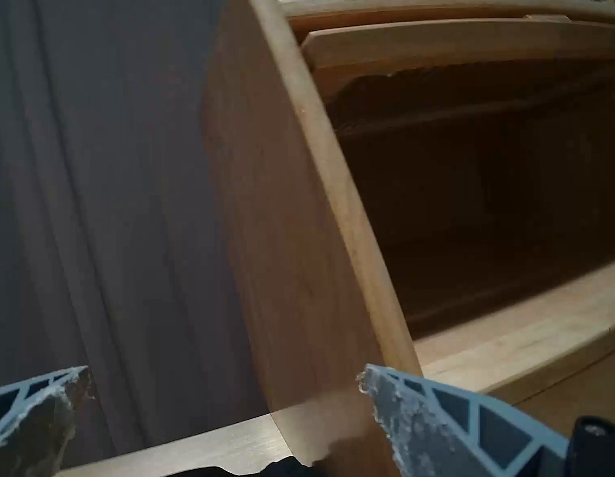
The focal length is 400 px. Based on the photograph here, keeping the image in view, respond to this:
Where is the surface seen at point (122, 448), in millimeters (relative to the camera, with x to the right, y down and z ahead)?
(-474, 555, 925)

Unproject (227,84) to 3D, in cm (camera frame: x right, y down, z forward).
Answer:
(-5.7, -11.5, 29.1)

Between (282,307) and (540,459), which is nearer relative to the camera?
(540,459)

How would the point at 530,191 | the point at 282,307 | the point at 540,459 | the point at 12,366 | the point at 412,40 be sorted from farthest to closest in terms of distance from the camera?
the point at 12,366 → the point at 530,191 → the point at 282,307 → the point at 412,40 → the point at 540,459

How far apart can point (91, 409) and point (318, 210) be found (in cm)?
101.1

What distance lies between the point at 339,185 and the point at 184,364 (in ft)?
3.099

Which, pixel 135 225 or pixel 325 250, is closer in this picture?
pixel 325 250

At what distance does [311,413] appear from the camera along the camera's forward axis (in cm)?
28.7

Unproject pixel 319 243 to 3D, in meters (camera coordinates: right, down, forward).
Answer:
(0.007, 0.002, 0.197)

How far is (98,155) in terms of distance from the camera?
3.091 ft

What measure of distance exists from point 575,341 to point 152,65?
43.28 inches

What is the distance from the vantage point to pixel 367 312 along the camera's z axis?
16.5 centimetres

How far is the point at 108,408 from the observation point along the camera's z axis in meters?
0.917

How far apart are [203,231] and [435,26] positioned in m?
0.856

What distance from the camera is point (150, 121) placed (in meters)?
0.994

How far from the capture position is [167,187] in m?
0.999

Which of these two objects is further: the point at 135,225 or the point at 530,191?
the point at 135,225

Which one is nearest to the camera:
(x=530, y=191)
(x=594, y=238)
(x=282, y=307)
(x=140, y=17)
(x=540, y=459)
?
(x=540, y=459)

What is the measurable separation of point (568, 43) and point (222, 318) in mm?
920

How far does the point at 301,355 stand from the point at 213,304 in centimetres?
78.6

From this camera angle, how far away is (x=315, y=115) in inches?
7.36

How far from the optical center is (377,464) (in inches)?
7.38

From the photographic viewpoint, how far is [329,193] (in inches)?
6.97
